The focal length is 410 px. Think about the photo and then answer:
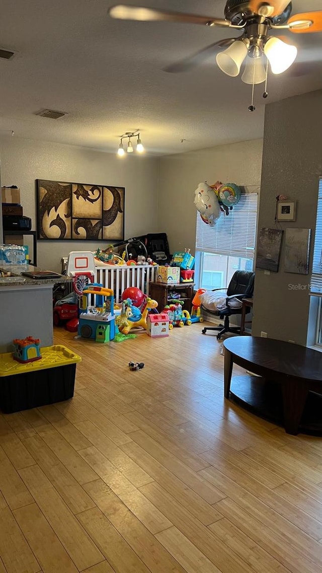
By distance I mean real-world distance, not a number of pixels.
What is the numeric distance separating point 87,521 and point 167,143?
17.1 ft

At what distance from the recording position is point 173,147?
6.41 meters

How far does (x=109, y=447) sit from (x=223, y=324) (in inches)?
149

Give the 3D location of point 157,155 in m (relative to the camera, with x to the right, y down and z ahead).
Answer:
(-0.07, -2.31, 7.27)

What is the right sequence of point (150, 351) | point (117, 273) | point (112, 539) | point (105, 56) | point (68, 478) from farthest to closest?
point (117, 273)
point (150, 351)
point (105, 56)
point (68, 478)
point (112, 539)

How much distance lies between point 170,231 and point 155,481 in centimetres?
547

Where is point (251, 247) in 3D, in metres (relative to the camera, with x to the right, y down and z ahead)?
(1.27, -0.55, 5.78)

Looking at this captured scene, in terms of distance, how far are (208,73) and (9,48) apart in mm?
1436

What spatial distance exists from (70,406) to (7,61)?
270 cm

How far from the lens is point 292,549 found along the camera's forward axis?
1.93 m

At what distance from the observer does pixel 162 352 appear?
4.90m

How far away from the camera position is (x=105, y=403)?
3449 mm

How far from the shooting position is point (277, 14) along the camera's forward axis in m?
1.99

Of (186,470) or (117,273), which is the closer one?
(186,470)

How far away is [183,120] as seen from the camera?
15.2 feet

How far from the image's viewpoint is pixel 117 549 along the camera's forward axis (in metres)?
1.89

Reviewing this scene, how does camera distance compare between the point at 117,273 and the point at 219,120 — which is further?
the point at 117,273

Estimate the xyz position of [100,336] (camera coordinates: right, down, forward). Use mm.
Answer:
(-768, 628, 5223)

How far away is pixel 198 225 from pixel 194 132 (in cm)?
178

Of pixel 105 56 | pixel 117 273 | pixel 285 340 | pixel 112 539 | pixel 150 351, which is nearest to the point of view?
pixel 112 539

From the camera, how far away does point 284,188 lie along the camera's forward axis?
3.91m

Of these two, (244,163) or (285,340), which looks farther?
(244,163)

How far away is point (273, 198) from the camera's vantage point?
402 centimetres
